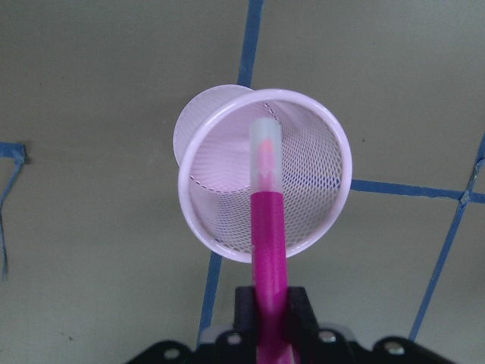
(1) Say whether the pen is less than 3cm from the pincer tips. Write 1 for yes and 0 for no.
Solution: 0
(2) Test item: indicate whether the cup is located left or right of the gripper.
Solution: right
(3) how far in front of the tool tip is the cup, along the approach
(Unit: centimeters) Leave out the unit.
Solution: 3.2
